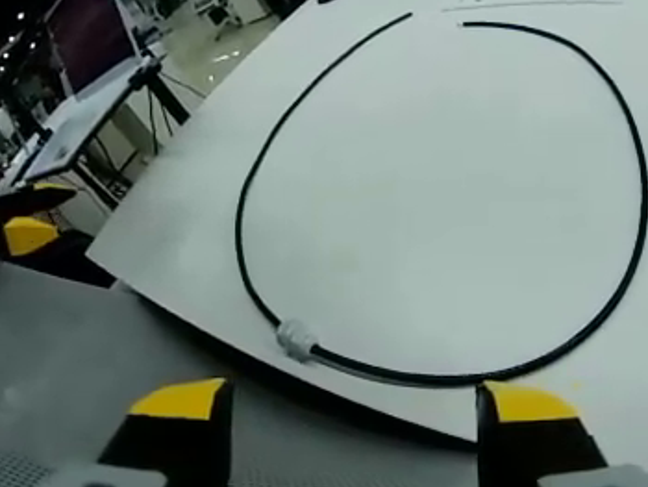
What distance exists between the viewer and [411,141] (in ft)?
1.20

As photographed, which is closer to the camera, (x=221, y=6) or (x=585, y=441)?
(x=585, y=441)

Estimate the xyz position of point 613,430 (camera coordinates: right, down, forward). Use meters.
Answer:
(0.154, 0.107, 0.152)

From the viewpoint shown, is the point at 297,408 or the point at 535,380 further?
the point at 297,408

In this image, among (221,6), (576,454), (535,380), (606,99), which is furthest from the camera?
(221,6)

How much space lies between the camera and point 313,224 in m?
0.36

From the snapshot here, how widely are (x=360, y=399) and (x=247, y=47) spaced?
3.94 metres

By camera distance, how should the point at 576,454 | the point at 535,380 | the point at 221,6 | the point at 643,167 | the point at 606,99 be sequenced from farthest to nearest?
the point at 221,6 → the point at 606,99 → the point at 643,167 → the point at 535,380 → the point at 576,454

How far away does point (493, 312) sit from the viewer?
0.761 ft

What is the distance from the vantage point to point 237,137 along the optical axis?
54.5cm

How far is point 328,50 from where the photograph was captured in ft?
1.96

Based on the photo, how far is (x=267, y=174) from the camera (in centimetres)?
44.7

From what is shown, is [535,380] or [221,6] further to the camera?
[221,6]

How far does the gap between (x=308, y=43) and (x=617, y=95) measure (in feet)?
1.83

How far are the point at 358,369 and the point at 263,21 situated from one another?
14.818 feet

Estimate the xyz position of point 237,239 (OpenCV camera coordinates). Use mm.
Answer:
(-88, -3, 395)

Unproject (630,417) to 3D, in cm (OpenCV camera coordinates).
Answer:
(16.4, 10.1, 15.0)

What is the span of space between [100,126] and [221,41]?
4398 millimetres

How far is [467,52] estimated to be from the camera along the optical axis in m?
0.41

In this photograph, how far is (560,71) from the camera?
1.065 feet

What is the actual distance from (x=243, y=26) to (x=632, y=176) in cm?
479.9

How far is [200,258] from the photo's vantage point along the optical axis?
41.4cm

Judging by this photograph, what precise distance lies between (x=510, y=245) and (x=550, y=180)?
68 millimetres
